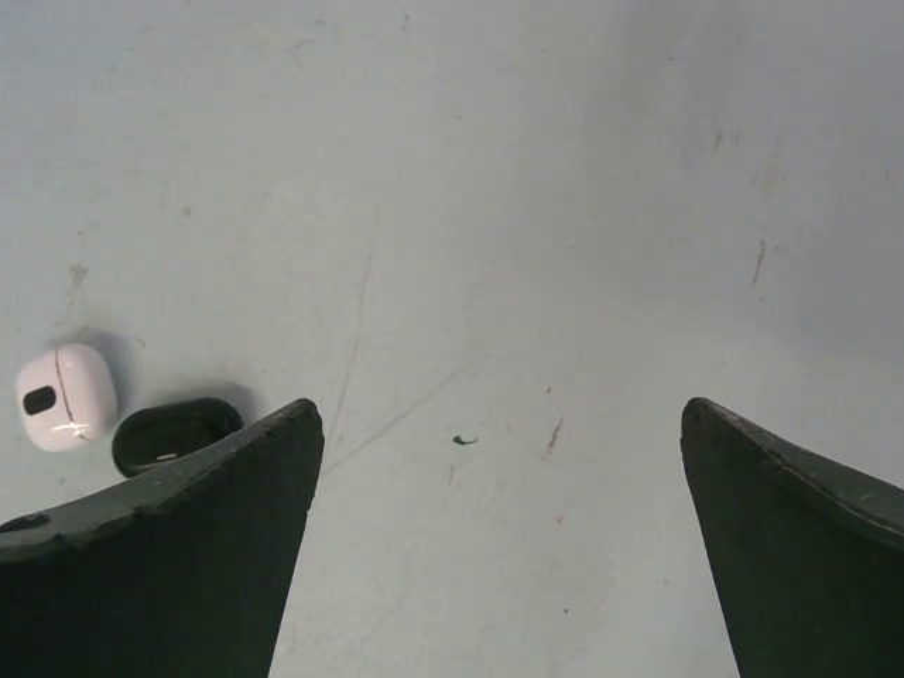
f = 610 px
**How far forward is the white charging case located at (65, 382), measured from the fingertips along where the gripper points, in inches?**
4.1 in

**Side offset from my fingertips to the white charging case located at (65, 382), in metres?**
0.229 m left

